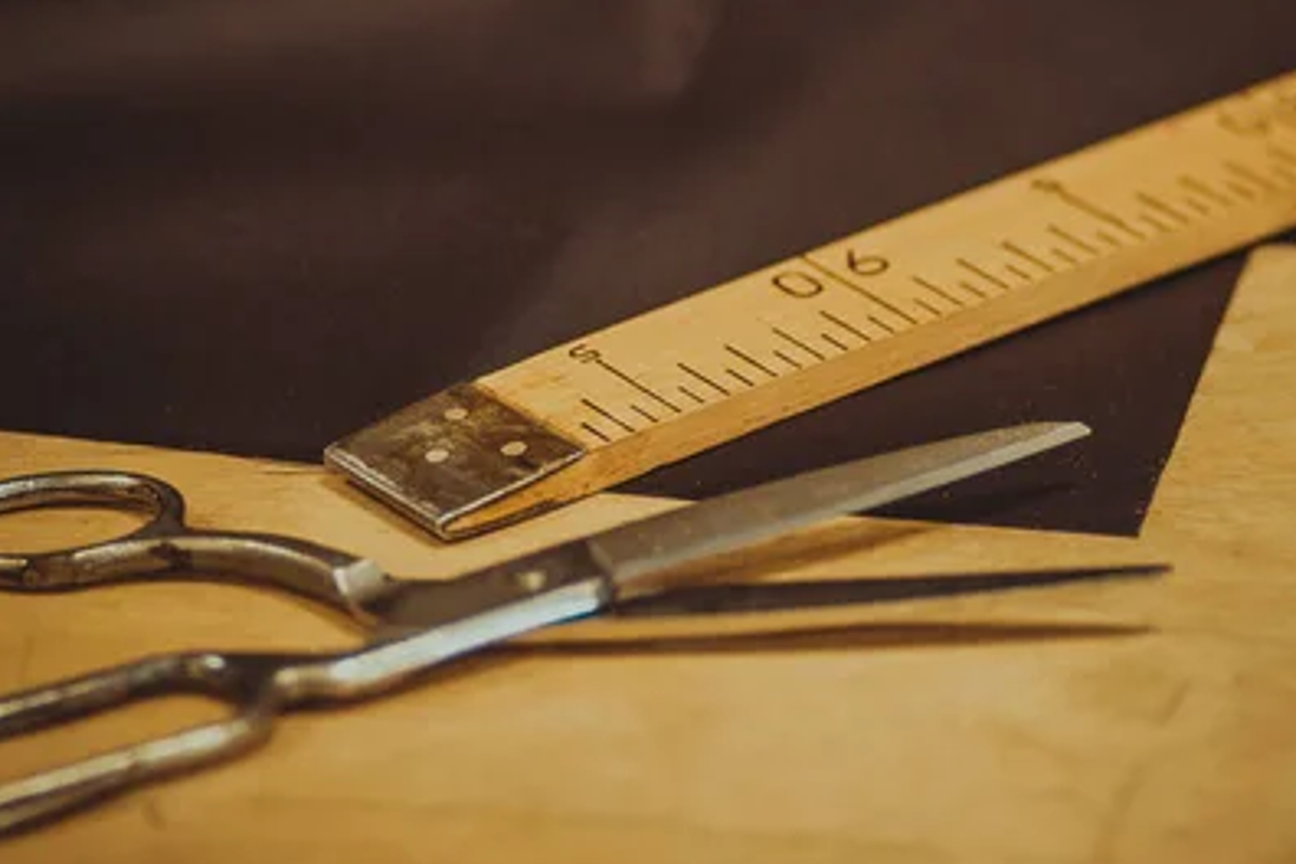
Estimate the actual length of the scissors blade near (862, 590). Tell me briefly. I make the scissors blade near (862, 590) about 94 millimeters.
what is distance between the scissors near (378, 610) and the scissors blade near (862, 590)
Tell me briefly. approx 82 millimeters
